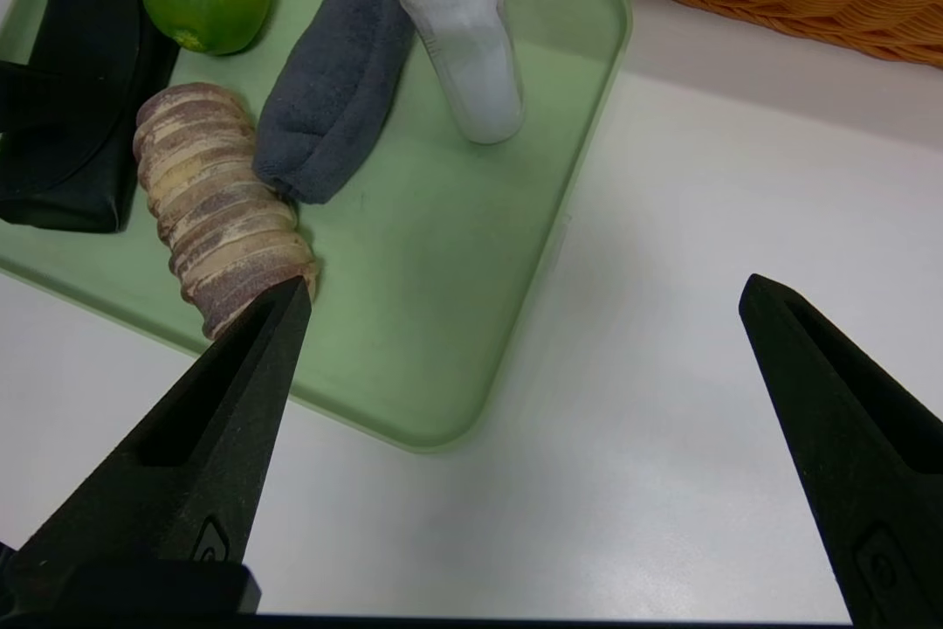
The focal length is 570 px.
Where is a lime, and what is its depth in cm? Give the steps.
Position in the image: (211, 27)
Edges: (157, 27), (260, 27)
Apparent size = 260 - 157 = 103 px
Real size ≈ 5.3 cm
Depth = focal length * real size / apparent size = 570 * 5.3 / 103 = 29.3 cm
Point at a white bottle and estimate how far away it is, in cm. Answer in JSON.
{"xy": [459, 42], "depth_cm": 21.7}
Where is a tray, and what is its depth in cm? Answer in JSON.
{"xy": [432, 237], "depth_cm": 30.5}
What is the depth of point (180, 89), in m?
0.300
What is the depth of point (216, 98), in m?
0.304
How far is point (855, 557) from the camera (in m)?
0.080
